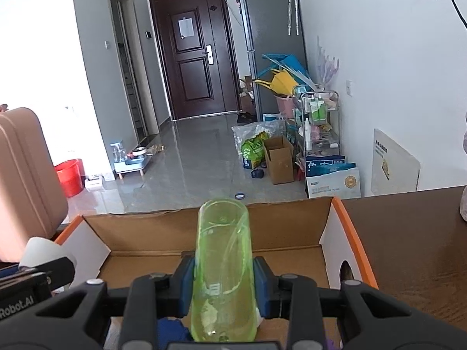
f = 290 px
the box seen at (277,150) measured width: 19 cm
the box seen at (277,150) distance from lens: 202 cm
